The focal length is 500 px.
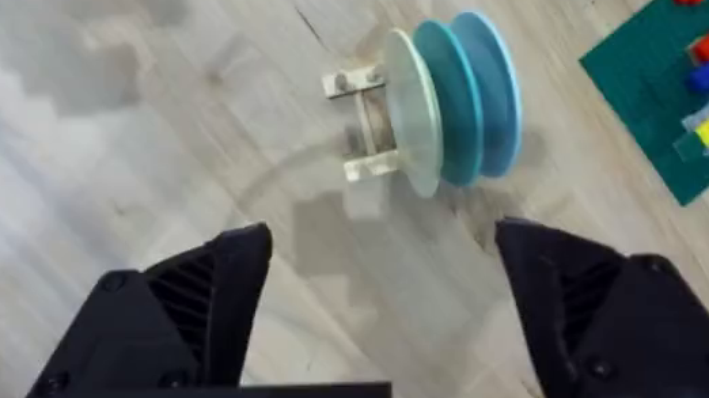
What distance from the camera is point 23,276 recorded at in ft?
1.359

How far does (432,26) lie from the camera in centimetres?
30.9

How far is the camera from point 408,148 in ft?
1.157

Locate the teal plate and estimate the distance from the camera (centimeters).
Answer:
(454,94), 30.4 centimeters

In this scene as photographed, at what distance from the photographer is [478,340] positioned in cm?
43.5

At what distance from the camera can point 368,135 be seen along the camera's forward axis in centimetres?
39.6

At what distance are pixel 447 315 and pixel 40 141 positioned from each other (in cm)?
35.7

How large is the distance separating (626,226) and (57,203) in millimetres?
471

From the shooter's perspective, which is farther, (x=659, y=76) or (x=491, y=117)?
(x=659, y=76)

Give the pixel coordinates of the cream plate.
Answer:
(414, 113)

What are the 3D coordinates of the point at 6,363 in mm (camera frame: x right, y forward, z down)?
(-286, 425, 135)

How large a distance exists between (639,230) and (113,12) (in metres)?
0.464

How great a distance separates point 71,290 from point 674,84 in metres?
0.524

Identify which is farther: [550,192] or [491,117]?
[550,192]

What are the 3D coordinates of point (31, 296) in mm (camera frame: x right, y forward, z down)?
(-261, 417, 79)

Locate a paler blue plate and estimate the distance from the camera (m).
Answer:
(496, 87), 0.300 m

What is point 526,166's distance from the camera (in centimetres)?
41.1

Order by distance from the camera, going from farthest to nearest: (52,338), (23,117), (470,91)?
(52,338) → (23,117) → (470,91)

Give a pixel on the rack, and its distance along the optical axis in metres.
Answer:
(368, 120), 0.399 metres

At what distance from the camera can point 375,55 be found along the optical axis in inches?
15.48

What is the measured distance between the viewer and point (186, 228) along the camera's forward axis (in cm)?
41.0
